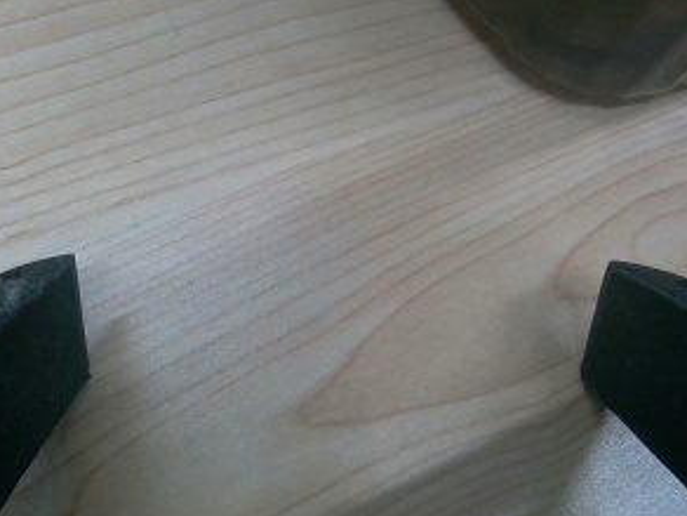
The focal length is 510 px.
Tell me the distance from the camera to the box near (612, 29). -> It's 11.2 cm away.
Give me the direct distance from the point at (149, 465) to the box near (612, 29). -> Close to 12.5 cm.
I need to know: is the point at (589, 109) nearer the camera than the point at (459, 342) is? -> No.
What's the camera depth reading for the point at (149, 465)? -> Estimated at 8.5 cm.
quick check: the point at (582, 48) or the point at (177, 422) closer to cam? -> The point at (177, 422), I think.
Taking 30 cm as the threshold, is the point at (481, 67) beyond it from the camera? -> No.
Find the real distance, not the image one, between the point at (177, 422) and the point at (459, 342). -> About 5.5 cm apart.
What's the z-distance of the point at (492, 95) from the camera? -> 12.9 cm from the camera.
